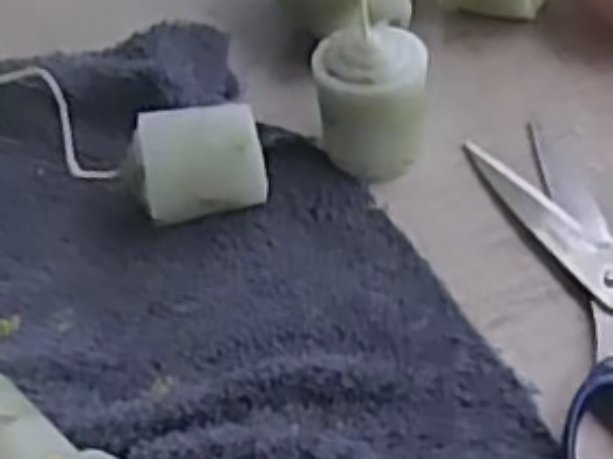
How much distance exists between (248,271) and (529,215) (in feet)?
0.313

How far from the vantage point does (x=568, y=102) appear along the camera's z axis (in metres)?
0.449

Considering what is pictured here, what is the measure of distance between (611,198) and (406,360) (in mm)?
94

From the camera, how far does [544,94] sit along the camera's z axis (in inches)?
17.94

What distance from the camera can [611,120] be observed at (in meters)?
0.441

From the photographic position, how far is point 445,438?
358 mm

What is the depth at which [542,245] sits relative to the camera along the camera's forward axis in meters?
0.403

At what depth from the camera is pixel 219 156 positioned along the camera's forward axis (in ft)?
1.338

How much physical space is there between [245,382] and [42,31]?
20.1 centimetres

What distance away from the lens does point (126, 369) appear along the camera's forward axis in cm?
39.0

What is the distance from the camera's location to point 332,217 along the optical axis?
42.2cm

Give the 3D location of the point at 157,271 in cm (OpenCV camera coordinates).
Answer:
(-4.9, 1.4, 41.6)

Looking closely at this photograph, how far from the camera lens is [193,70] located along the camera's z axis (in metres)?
0.462

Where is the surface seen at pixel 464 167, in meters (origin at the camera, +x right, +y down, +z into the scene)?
(0.055, -0.022, 0.432)

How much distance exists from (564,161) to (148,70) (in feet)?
0.505

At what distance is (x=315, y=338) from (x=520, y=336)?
0.208 feet

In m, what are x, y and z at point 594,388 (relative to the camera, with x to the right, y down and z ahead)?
(0.084, 0.046, 0.359)
